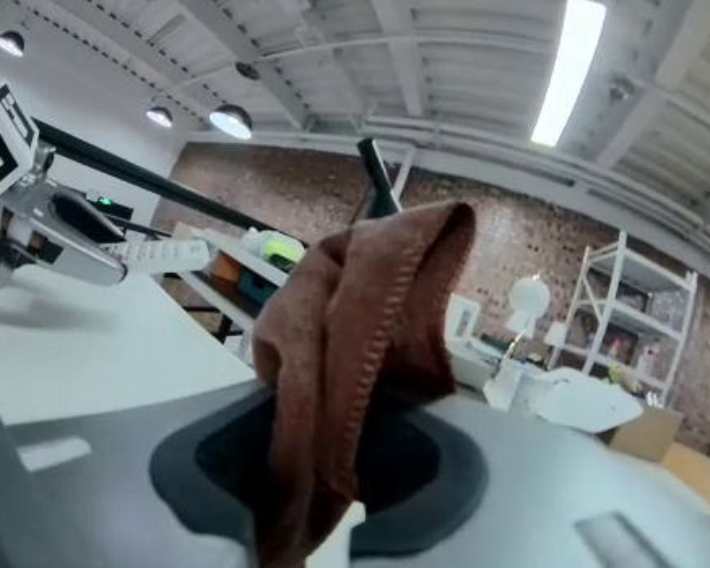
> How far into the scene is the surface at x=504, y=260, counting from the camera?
2.28 meters
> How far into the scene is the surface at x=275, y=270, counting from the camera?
0.54 meters
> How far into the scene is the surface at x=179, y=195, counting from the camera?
0.83 meters
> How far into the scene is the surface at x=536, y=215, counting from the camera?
2.19 meters
